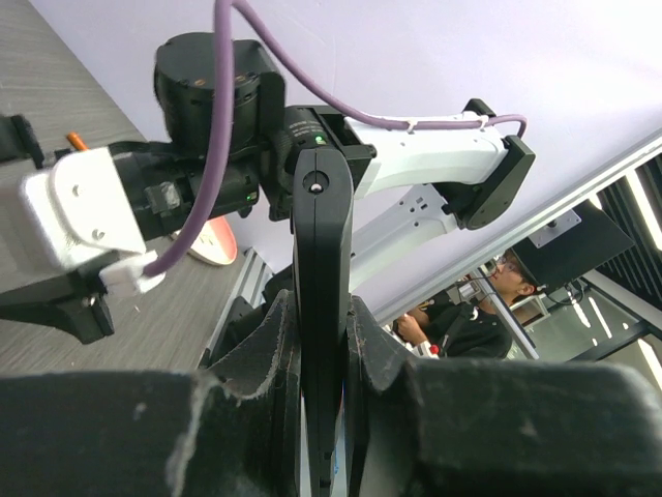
Question: Quick one: depth of the spot at 280,328, in inches? Use a full sentence.
Answer: Looking through the camera, the spot at 280,328 is about 4.1 in away.

Question: does the spot at 498,34 sit further than 10 in away from the lens
Answer: yes

Question: Is the spot at 377,372 in excess of 2.1 in from the lens?
Answer: yes

Question: Compute the depth of the spot at 404,198 in camera coordinates. Answer in inches. Use a full sentence.
Answer: Measured from the camera, the spot at 404,198 is 19.5 in away.

Question: Find the distance between the spot at 401,237 and the camera. Answer in inches. Use a full sentence.
Answer: The image puts the spot at 401,237 at a depth of 19.0 in.

